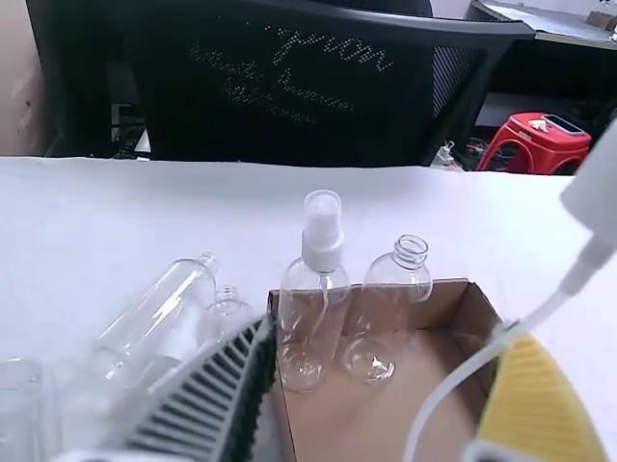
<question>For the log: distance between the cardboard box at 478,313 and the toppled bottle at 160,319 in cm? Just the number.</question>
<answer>21.4</answer>
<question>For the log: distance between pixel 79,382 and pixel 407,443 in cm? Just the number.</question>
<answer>19.2</answer>
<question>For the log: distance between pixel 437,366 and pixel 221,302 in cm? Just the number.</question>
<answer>15.3</answer>
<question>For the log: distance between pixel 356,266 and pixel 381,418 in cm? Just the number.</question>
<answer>11.5</answer>
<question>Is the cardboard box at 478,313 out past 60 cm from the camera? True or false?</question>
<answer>false</answer>
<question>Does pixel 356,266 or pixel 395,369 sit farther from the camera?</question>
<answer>pixel 356,266</answer>
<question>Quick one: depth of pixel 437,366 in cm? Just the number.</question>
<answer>29.7</answer>
